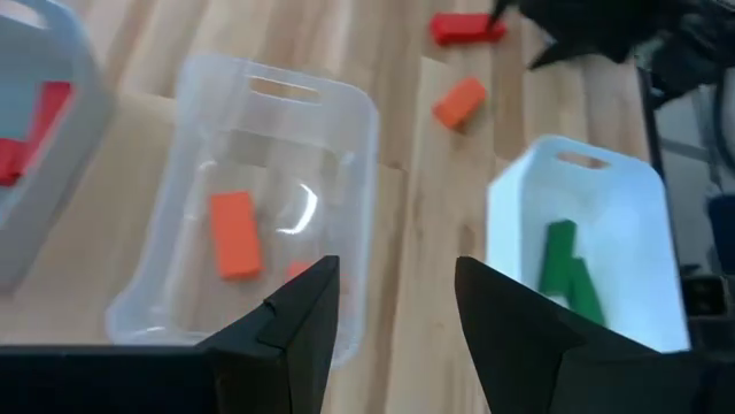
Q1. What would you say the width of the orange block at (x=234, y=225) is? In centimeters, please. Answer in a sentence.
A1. From the image, the width of the orange block at (x=234, y=225) is estimated at 3 cm.

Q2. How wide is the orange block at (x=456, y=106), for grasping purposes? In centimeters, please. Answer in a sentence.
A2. The breadth of the orange block at (x=456, y=106) is about 3 cm.

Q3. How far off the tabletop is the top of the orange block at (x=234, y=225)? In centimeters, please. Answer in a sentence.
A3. Measured up from the tabletop, the highest point of the orange block at (x=234, y=225) is at 3 cm.

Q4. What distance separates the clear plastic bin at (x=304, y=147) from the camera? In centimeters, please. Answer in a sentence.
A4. By my estimate, the clear plastic bin at (x=304, y=147) is 34 cm from the camera.

